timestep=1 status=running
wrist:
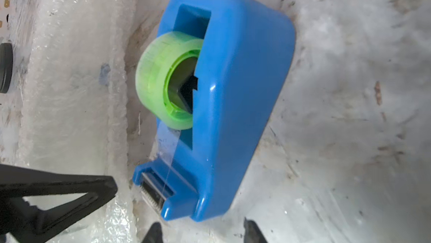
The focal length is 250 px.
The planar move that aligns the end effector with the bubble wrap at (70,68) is 0.117 m left and 0.012 m up.
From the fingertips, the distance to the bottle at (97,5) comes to 0.201 m.
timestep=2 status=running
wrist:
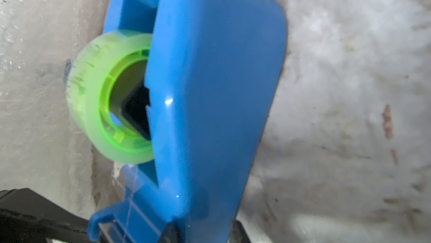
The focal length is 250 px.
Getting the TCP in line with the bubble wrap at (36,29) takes 0.127 m left and 0.047 m up.
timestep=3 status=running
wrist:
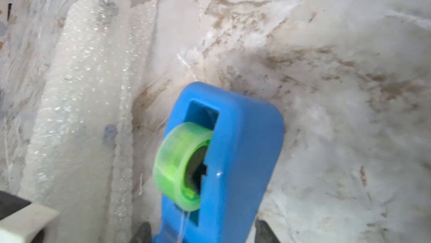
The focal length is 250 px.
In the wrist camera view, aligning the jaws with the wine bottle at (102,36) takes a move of 0.100 m left and 0.029 m up.
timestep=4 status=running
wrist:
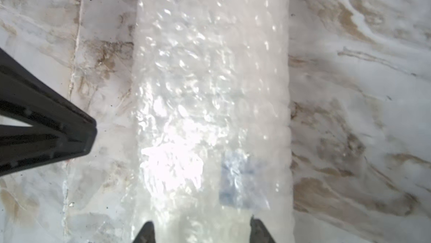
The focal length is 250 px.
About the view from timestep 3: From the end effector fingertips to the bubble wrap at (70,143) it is 0.175 m.
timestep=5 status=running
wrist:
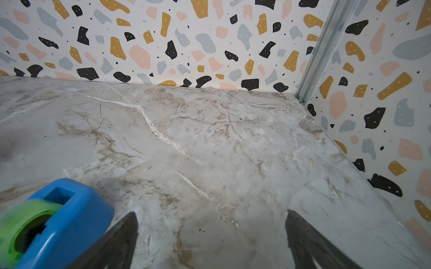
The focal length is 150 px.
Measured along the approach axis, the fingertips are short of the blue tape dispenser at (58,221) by 0.015 m.
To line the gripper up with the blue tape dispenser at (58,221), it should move 0.124 m left and 0.025 m down.
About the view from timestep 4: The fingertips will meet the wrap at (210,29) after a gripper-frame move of 0.003 m right, 0.059 m up and 0.068 m forward.
